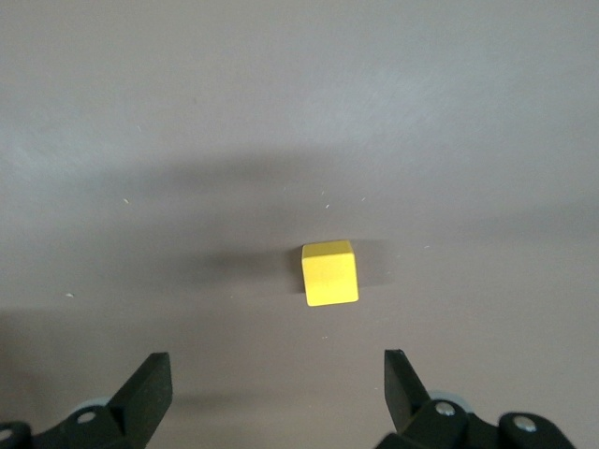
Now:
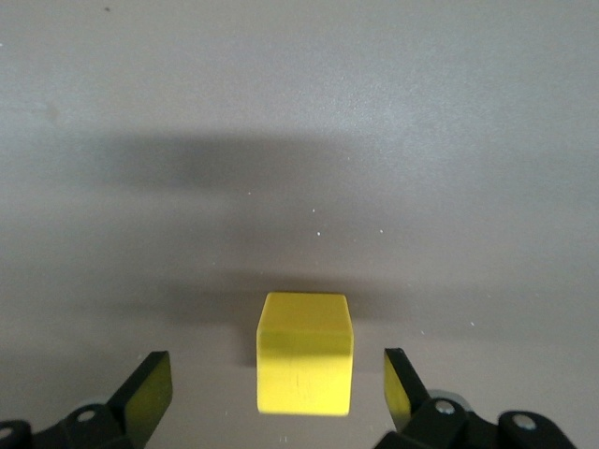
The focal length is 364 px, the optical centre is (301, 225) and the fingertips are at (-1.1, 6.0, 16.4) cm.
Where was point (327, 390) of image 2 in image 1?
[344, 287]
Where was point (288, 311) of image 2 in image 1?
[317, 251]
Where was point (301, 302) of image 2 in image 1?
[324, 247]
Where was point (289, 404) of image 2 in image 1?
[325, 299]
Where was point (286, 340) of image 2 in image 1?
[318, 263]
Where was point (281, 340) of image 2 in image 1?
[315, 265]
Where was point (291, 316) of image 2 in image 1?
[319, 253]
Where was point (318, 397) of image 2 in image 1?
[340, 291]
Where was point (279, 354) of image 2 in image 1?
[315, 273]
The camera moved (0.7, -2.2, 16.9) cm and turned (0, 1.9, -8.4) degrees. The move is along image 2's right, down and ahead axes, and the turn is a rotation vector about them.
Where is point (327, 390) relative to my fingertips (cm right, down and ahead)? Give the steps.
In image 1: (344, 287)
Lens distortion: small
Without the rotation = (344, 287) rotated by (0, -1.9, 8.4) degrees = (322, 292)
Parallax in y = 292 - 390 = -98 px
Pixels from centre = 292 - 225 = 67 px
Depth = (focal length × move down - pixels from centre × move ahead) / parallax = (364 × (-2.2) - 67 × 16.9) / (-98) = (-800.8 - 1132.3) / (-98) = -1933.1 / (-98) = 19.7 cm
Right of the camera = (x - centre x) × depth / focal length = (327 - 301) × 19.7 / 364 = 1.4 cm
Down from the camera = (y - centre y) × depth / focal length = (390 - 225) × 19.7 / 364 = 8.9 cm
Offset = (right, down, depth) - fingertips = (1.4, 8.9, 19.7) - (-1.1, 6.0, 16.4) = (2.5, 2.9, 3.3) cm
Is that point where the fingertips would close? no
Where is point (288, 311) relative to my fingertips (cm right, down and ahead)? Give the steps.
In image 1: (317, 251)
Lens distortion: small
Without the rotation = (317, 251) rotated by (0, -1.9, 8.4) degrees = (301, 252)
Parallax in y = 252 - 311 = -59 px
Pixels from centre = 252 - 225 = 27 px
Depth = (focal length × move down - pixels from centre × move ahead) / parallax = (364 × (-2.2) - 27 × 16.9) / (-59) = (-800.8 - 456.3) / (-59) = -1257.1 / (-59) = 21.3 cm
Right of the camera = (x - centre x) × depth / focal length = (288 - 301) × 21.3 / 364 = -0.8 cm
Down from the camera = (y - centre y) × depth / focal length = (311 - 225) × 21.3 / 364 = 5.0 cm
Offset = (right, down, depth) - fingertips = (-0.8, 5.0, 21.3) - (-1.1, 6.0, 16.4) = (0.3, -1.0, 4.9) cm
Is that point where the fingertips would close? no
